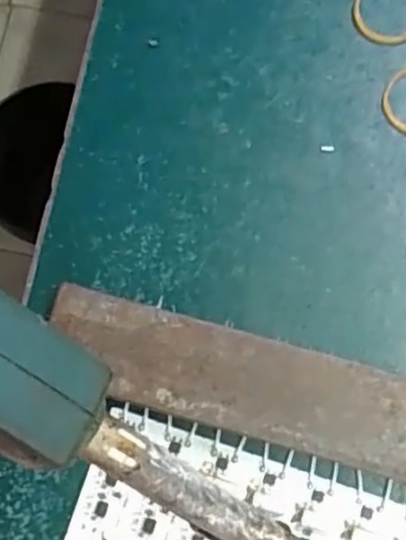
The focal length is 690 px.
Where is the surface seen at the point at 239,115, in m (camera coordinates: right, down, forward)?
(0.015, -0.062, 0.276)

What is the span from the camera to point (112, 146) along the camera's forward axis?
0.275 metres

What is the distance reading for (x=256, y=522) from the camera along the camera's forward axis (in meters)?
0.193

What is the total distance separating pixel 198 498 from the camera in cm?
18.3

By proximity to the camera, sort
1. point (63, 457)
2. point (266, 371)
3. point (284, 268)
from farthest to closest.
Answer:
1. point (284, 268)
2. point (266, 371)
3. point (63, 457)

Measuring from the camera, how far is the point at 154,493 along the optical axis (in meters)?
0.178

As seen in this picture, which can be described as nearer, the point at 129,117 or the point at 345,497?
the point at 345,497

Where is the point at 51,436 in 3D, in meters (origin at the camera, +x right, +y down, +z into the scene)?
(-0.033, 0.037, 0.151)

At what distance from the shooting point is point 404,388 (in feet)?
0.774

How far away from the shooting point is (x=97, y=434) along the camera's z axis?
16.7 cm

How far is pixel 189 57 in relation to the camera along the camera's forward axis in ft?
0.920

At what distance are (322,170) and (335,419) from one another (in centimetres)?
9.8

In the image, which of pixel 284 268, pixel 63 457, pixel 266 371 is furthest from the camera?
pixel 284 268

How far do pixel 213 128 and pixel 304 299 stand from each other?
0.253 ft

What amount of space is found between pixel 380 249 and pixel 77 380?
14.8cm

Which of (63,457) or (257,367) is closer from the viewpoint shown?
(63,457)

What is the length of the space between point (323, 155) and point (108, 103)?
90 mm

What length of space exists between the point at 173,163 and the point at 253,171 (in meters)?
0.032

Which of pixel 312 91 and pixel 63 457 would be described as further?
pixel 312 91

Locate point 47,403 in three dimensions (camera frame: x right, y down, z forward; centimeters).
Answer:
(-3.4, 3.0, 15.1)

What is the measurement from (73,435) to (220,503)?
2.14 inches

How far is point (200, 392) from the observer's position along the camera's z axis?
0.237 metres

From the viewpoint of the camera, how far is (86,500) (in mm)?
245
